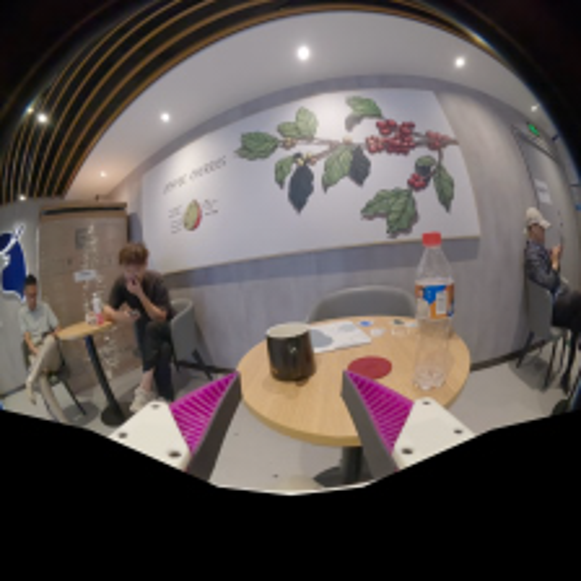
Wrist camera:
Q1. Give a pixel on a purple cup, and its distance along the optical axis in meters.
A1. not in this picture

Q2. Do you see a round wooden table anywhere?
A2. yes

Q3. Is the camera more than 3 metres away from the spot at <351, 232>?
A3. no

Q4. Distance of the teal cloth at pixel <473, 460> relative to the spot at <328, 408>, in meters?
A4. can't see any teal cloth

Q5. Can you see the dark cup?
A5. yes

